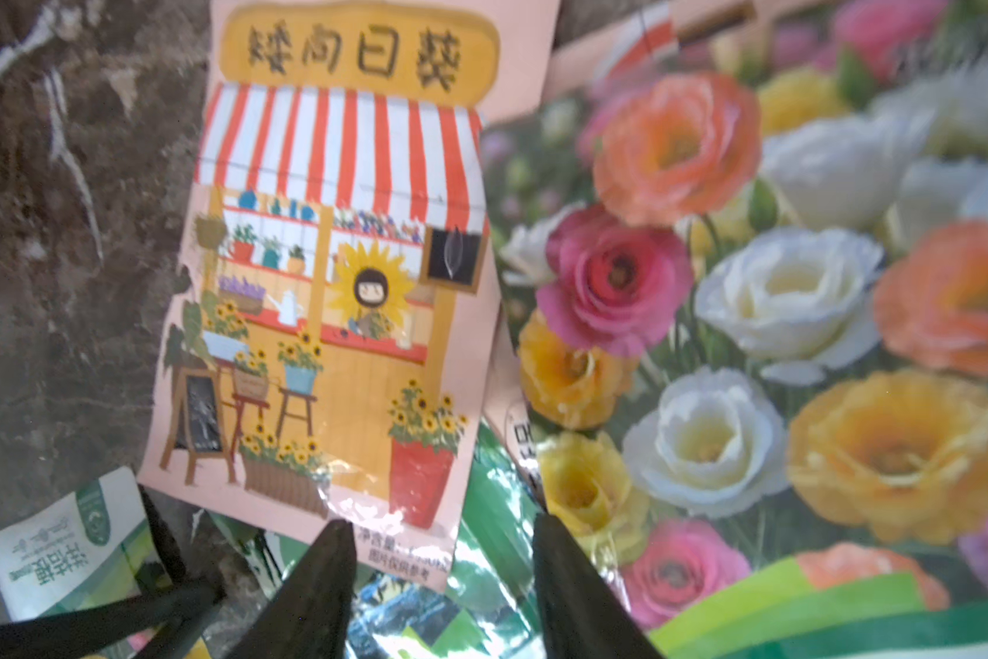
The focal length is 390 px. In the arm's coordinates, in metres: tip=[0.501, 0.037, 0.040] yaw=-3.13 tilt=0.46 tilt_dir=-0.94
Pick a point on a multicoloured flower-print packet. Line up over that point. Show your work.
Multicoloured flower-print packet: pixel (734, 330)
Spot straight below the gripper: (466, 485)
Error right in the image ≈ 0.065 m
Error up in the image ≈ 0.047 m
Image right, in the arm's axes = (cos(yaw), sin(yaw)) = (cos(-3.13), sin(-3.13)) = (-1.000, -0.012)
Image up, in the arm's axes = (-sin(yaw), cos(yaw)) = (0.012, -1.000)
Move = error right · image right + error up · image up = 0.065 · (-1.000, -0.012) + 0.047 · (0.012, -1.000) = (-0.064, -0.048) m
New position = tip + move = (0.501, 0.037) + (-0.064, -0.048) = (0.437, -0.011) m
Length of the move = √((-0.064)² + (-0.048)²) = 0.080 m
Lined up before the move (within 0.02 m)? 0.080 ≥ 0.02, so no
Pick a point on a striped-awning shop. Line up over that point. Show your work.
Striped-awning shop: pixel (331, 307)
Spot straight below the gripper: (466, 485)
Error right in the image ≈ -0.041 m
Error up in the image ≈ 0.049 m
Image right, in the arm's axes = (cos(yaw), sin(yaw)) = (cos(-3.13), sin(-3.13)) = (-1.000, -0.012)
Image up, in the arm's axes = (-sin(yaw), cos(yaw)) = (0.012, -1.000)
Move = error right · image right + error up · image up = -0.041 · (-1.000, -0.012) + 0.049 · (0.012, -1.000) = (0.042, -0.049) m
New position = tip + move = (0.501, 0.037) + (0.042, -0.049) = (0.543, -0.012) m
Length of the move = √(0.042² + (-0.049)²) = 0.065 m
Lined up before the move (within 0.02 m)? 0.065 ≥ 0.02, so no
